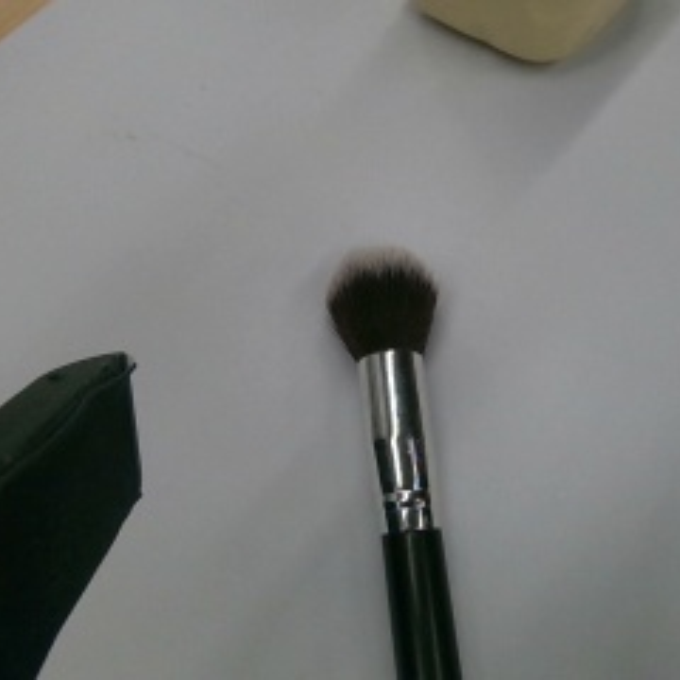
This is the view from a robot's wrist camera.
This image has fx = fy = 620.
the ferrule depth	17.7 cm
the brush handle range from camera	15.3 cm
Distance (the brush handle at (423, 653), the ferrule at (389, 375))	7.3 cm
width across the ferrule	1.5 cm
